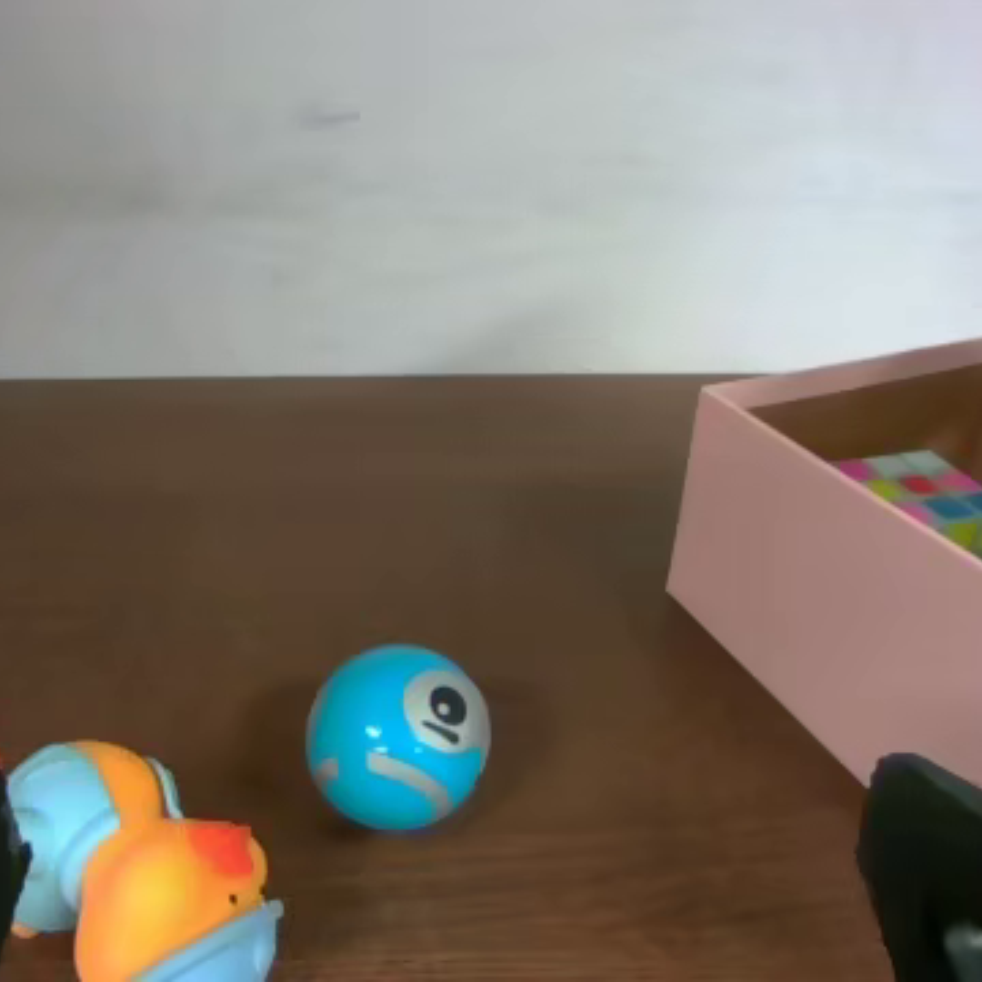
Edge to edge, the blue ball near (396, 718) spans 55 millimetres.
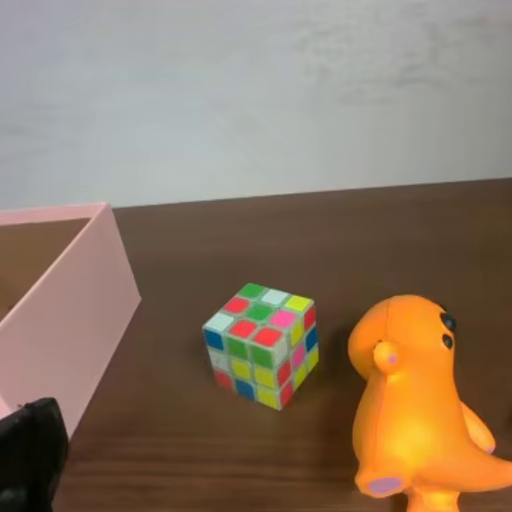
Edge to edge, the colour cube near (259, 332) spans 85 millimetres.
